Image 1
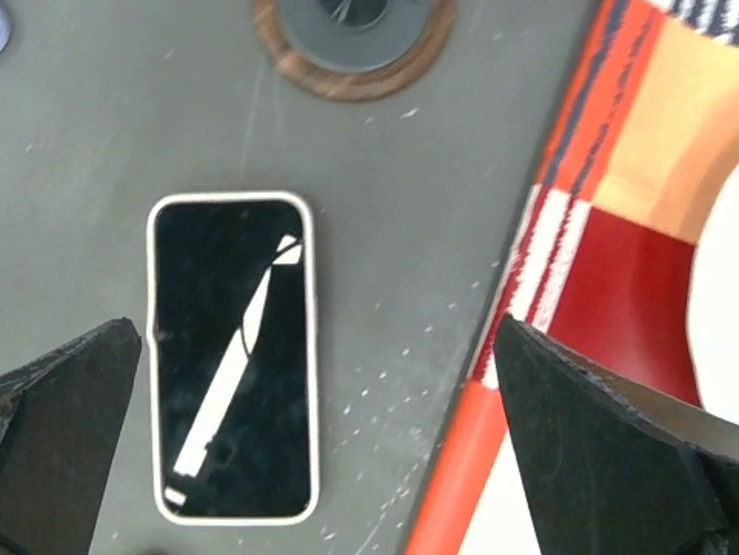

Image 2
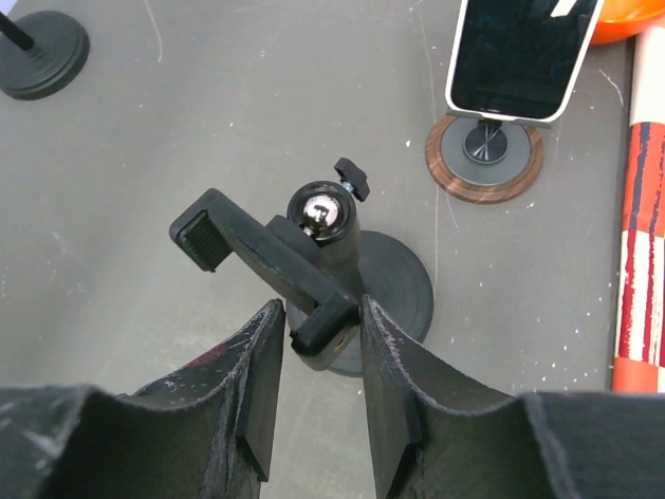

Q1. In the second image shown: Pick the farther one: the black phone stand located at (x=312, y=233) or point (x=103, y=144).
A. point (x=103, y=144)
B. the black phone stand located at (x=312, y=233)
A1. A

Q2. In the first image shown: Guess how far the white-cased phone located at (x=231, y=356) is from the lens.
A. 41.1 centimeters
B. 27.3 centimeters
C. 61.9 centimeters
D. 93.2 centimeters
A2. B

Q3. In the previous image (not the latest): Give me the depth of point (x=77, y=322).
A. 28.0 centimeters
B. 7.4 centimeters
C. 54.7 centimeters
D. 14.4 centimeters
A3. A

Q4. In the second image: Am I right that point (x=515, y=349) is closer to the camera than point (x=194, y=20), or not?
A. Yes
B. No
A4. A

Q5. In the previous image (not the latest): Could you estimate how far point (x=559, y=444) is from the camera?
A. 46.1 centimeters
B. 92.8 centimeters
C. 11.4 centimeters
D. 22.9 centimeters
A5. C

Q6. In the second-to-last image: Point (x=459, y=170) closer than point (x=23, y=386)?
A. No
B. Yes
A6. A

